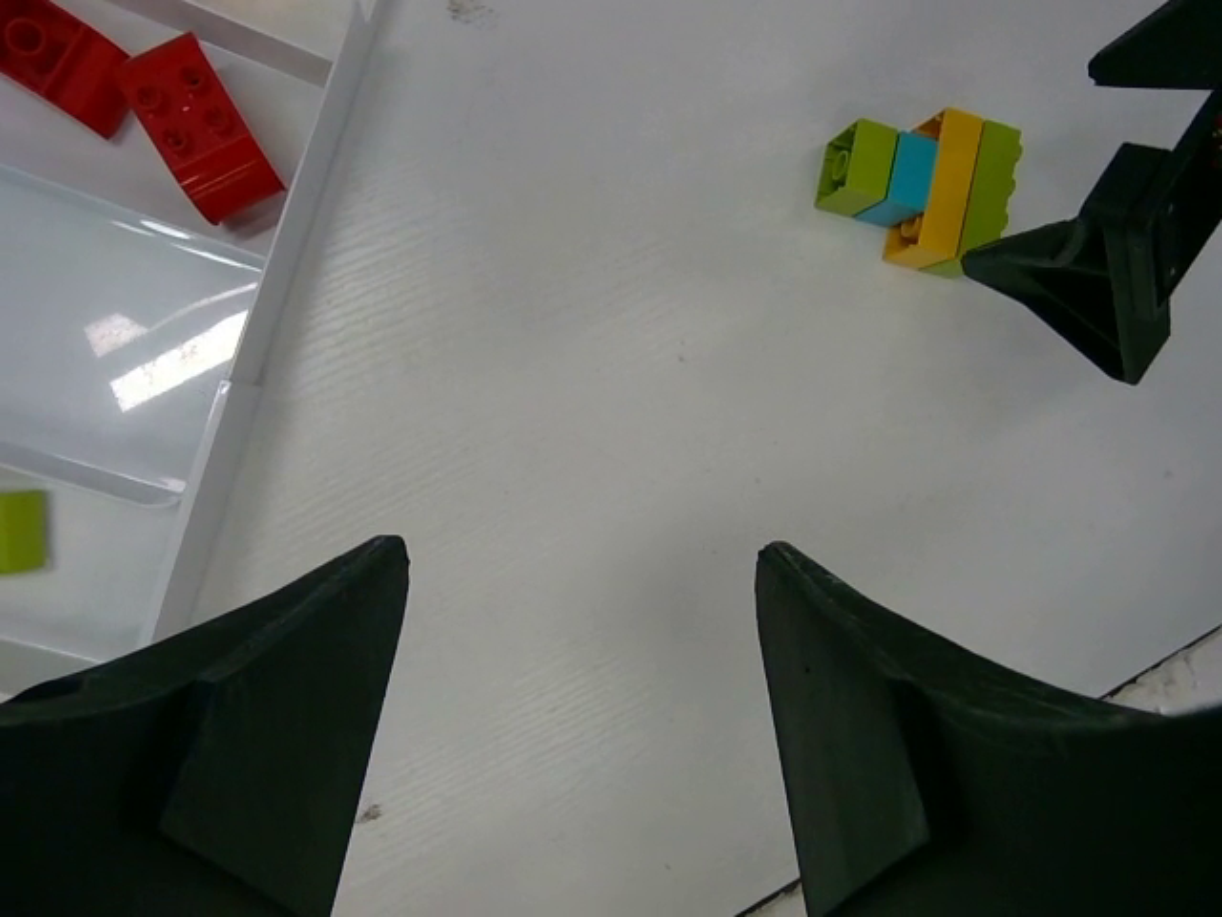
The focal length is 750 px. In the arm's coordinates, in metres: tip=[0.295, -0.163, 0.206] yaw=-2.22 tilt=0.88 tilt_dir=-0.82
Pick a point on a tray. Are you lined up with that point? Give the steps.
Tray: pixel (279, 285)
Going straight down, the gripper lands at: (507, 500)
Offset right in the image ≈ -0.093 m
Offset up in the image ≈ 0.088 m
Image right, in the arm's axes = (cos(yaw), sin(yaw)) = (cos(-2.22), sin(-2.22)) = (-0.605, -0.797)
Image up, in the arm's axes = (-sin(yaw), cos(yaw)) = (0.797, -0.605)
Move = offset right × image right + offset up × image up = -0.093 × (-0.605, -0.797) + 0.088 × (0.797, -0.605) = (0.126, 0.021) m
Goal = tip + move = (0.295, -0.163) + (0.126, 0.021) = (0.421, -0.142) m
Distance to move = √(0.126² + 0.021²) = 0.128 m
Lined up (within 0.02 m)? 0.128 ≥ 0.02, so no
